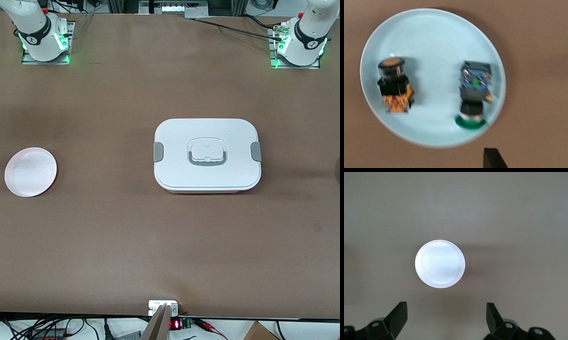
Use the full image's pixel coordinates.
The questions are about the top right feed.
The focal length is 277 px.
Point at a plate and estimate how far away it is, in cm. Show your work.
Pixel: (434, 38)
Opposite edges: (360, 77), (505, 77)
Size in the image = 505 − 360 = 145 px
True size ≈ 18.7 cm
Distance = focal length × true size / size in the image = 277 × 18.7 / 145 = 35.7 cm
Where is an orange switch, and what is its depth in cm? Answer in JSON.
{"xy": [395, 85], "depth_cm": 34.8}
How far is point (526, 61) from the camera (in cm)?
32.8
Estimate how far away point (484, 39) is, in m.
0.317
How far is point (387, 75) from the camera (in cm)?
34.2
